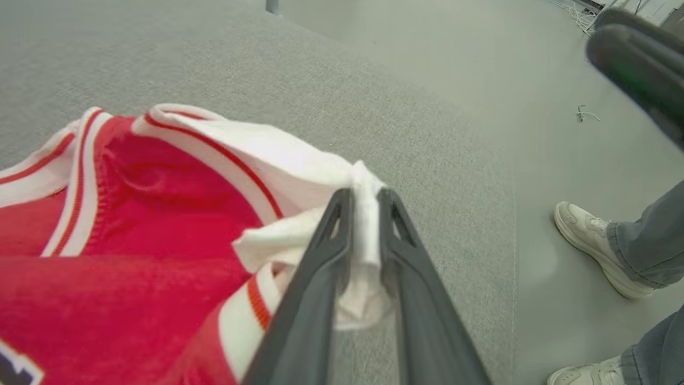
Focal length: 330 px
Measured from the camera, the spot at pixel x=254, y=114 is 27.4 centimetres away.
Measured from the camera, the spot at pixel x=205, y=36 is 33.4 centimetres away.
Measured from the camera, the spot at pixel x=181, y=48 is 31.2 centimetres away.
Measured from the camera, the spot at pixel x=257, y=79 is 30.9 centimetres away.
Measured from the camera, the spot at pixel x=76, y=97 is 23.6 centimetres away.
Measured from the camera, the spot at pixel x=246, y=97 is 28.7 centimetres away.
